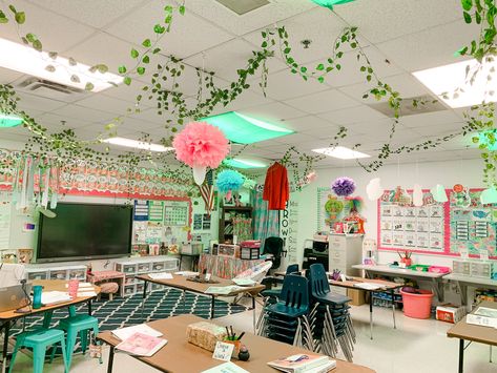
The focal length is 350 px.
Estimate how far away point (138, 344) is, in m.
2.277
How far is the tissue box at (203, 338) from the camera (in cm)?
231.8
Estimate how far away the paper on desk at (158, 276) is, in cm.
502.7
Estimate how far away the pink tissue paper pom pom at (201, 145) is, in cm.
206.4
